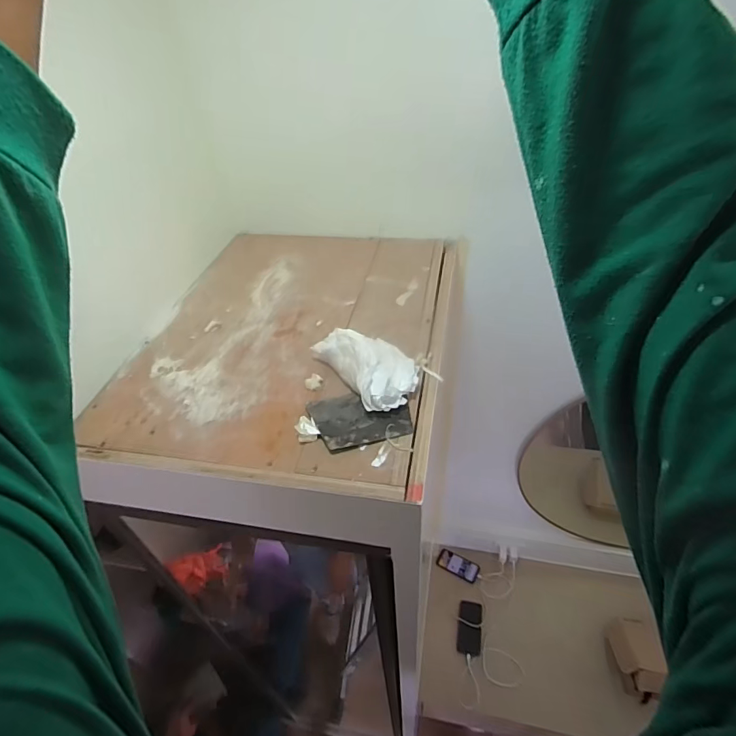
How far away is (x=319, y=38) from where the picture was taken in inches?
31.67

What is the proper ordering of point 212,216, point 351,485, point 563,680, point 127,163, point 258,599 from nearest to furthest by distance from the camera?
point 351,485, point 127,163, point 212,216, point 563,680, point 258,599

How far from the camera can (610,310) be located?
8.52 inches

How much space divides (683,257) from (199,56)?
89.2cm

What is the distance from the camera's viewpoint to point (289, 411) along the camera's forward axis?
63.1 centimetres

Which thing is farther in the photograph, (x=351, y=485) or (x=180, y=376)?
(x=180, y=376)

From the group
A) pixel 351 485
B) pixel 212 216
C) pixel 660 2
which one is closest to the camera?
pixel 660 2

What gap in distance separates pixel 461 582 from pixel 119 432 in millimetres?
1503

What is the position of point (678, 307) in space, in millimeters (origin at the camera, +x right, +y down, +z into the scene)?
(134, -26, 190)

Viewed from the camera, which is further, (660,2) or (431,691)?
(431,691)

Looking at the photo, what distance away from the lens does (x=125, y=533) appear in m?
0.805

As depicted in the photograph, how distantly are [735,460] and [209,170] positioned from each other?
0.949 m

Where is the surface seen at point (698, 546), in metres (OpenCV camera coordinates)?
(0.135, 0.073, 0.180)

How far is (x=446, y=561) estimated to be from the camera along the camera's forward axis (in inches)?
69.75

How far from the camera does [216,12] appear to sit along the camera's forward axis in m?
0.756

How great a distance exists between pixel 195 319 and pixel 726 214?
0.774 metres

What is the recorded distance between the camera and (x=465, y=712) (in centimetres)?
144.1

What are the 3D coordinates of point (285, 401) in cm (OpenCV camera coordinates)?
(-12.1, 4.9, 64.4)

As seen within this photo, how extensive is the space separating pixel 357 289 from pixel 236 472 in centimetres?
42.4

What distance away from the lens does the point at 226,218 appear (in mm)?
933

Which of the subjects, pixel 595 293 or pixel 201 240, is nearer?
pixel 595 293

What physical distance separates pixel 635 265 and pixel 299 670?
2204mm

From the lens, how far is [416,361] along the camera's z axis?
2.170 feet
